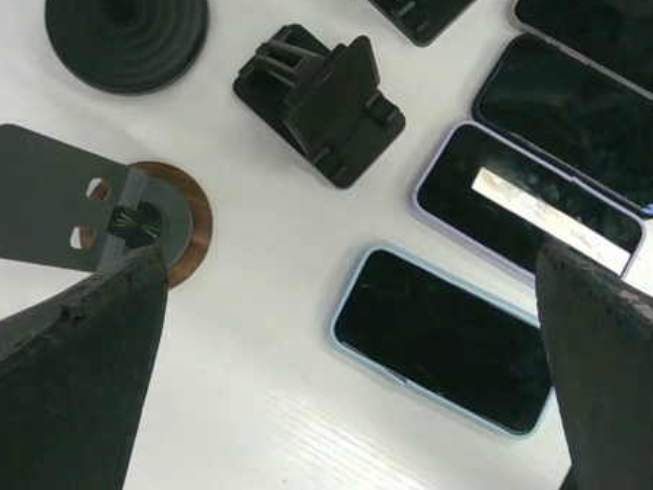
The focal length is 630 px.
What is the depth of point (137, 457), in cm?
41.9
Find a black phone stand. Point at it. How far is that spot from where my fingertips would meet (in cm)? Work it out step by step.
Where the fingertips would meet: at (348, 257), depth ≈ 14.9 cm
Black phone stand: at (306, 85), depth ≈ 36.1 cm
Forward = object depth - fingertip depth = 36.1 - 14.9 = 21.2 cm
Right of the fingertips ≈ -2.7 cm
Down from the fingertips ≈ -7.2 cm
Distance = √(forward² + right² + down²) = √(21.2² + (-2.7)² + (-7.2)²) = 22.6 cm
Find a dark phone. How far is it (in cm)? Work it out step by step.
Pixel: (550, 102)
Edges: (565, 165), (614, 80)
Size in the image = √((614 - 565)² + (165 - 80)²) = 98 px
Physical size ≈ 7.1 cm
Depth = focal length · physical size / size in the image = 630 · 7.1 / 98 = 45.6 cm
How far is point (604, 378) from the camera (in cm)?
10.6
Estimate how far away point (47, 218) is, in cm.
34.4
